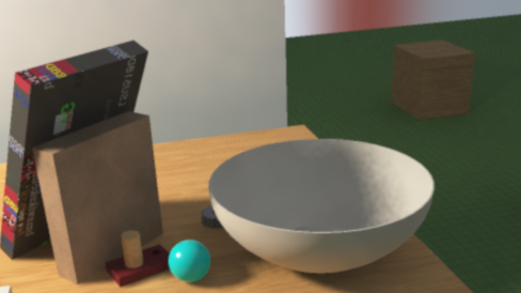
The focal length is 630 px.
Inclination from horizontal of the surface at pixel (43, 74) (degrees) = 26
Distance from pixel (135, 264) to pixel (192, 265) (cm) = 7
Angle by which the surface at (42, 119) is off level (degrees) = 64
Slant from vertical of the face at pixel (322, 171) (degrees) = 34
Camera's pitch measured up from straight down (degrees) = 69
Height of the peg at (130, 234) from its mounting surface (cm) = 3
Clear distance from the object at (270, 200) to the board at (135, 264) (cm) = 7
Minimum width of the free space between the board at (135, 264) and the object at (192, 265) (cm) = 1
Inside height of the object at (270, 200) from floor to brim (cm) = 8
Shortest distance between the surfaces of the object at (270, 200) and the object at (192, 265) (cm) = 3
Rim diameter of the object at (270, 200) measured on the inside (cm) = 23
